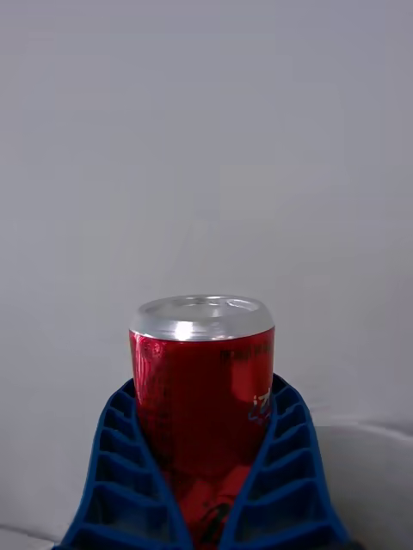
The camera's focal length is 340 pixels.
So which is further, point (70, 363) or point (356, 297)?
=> The more distant is point (70, 363).
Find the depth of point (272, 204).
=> Estimated at 248 mm.
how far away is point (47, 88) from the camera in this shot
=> I'd say 292 mm.
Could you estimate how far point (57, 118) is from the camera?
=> Maybe 296 mm.
